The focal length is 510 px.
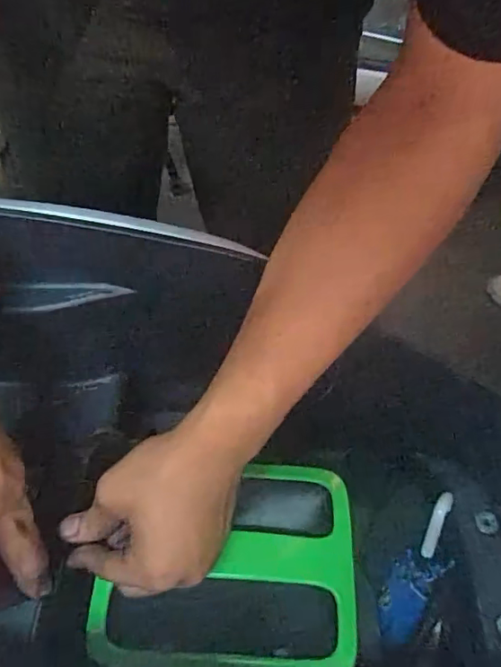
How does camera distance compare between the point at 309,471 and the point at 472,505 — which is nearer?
the point at 309,471

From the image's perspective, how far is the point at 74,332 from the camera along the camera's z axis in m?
0.405

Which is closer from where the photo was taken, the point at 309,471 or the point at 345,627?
the point at 345,627

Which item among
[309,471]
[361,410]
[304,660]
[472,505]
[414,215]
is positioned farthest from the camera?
[361,410]

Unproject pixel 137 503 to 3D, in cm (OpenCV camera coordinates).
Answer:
(-6.5, 9.8, 29.0)

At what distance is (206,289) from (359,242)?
0.192 metres

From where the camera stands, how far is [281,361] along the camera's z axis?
294 millimetres

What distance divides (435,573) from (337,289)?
11.40 inches

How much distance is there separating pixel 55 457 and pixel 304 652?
0.722 feet

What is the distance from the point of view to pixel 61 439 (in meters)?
0.385

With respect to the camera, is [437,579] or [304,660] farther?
[437,579]

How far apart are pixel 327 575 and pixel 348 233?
22.9 centimetres

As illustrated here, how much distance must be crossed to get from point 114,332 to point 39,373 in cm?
6.6

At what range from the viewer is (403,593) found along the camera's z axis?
0.427m

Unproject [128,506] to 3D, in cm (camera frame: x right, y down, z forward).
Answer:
(-7.0, 10.0, 29.2)

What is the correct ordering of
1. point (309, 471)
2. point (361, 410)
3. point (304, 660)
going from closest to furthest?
point (304, 660) < point (309, 471) < point (361, 410)

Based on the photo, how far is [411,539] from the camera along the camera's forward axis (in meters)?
0.449

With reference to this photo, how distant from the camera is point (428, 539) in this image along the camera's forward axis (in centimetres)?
43.4

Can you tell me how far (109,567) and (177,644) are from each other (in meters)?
0.079

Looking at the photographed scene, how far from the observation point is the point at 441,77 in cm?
27.0

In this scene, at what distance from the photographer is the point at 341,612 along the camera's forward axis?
0.330m

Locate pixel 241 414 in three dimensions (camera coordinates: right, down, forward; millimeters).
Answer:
(-6, 47, 295)

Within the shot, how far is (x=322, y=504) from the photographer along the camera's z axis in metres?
0.376
